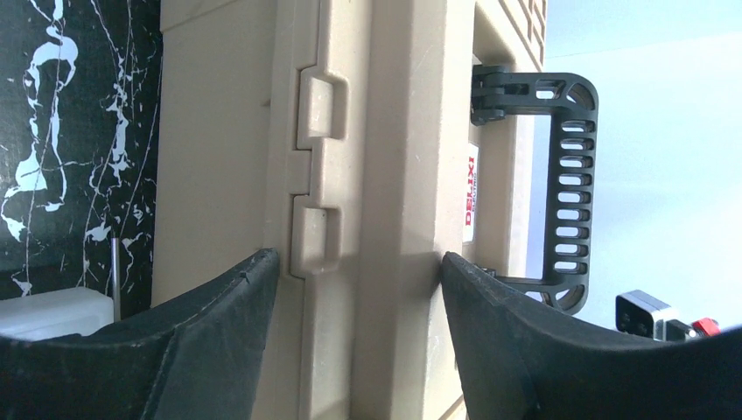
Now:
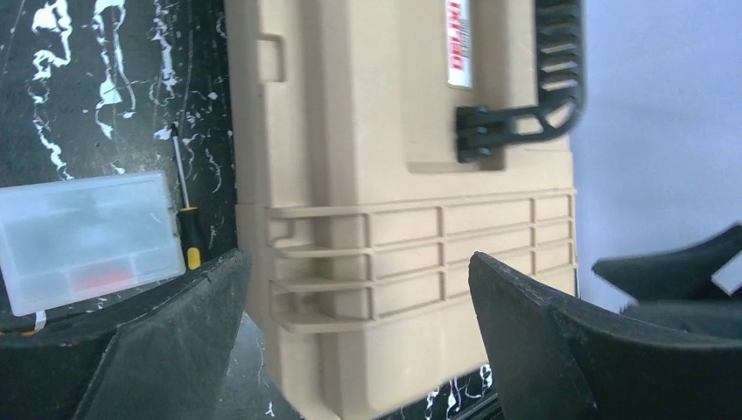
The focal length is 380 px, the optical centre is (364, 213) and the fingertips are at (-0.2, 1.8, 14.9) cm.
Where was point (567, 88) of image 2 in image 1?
[576, 274]
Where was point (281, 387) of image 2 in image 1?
out of view
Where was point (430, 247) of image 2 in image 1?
out of view
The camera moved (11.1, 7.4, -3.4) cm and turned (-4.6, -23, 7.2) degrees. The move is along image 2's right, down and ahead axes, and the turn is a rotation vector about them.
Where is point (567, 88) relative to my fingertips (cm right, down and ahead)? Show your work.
Same point in image 1: (576, 274)
Lens distortion: small
Without the rotation = (576, 274) rotated by (4.6, 23, -7.2) degrees = (857, 211)
Parallax in x = 857 - 567 = 290 px
Pixels from centre = 857 - 364 = 493 px
Depth = (focal length × move right - pixels from centre × move ahead) / parallax = (380 × 11.1 - 493 × (-3.4)) / 290 = (4218 - (-1676.2)) / 290 = 5894.2 / 290 = 20.3 cm
Right of the camera ≈ 11.0 cm
Down from the camera ≈ -6.8 cm
Offset = (right, down, depth) - fingertips = (11.0, -6.8, 20.3) - (-0.2, 1.8, 14.9) = (11.2, -8.6, 5.4) cm
Would the fingertips close on that exact spot? no
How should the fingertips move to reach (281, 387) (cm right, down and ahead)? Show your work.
Same point in image 1: out of view, so can't triangulate
Depth by eye ≈ 19.5 cm
Right of the camera = (x - centre x) × depth / focal length = (281 - 364) × 19.5 / 380 = -4.3 cm
Down from the camera = (y - centre y) × depth / focal length = (387 - 213) × 19.5 / 380 = 8.9 cm
Offset = (right, down, depth) - fingertips = (-4.3, 8.9, 19.5) - (-0.2, 1.8, 14.9) = (-4.1, 7.1, 4.6) cm
Would the fingertips close on that exact spot? no
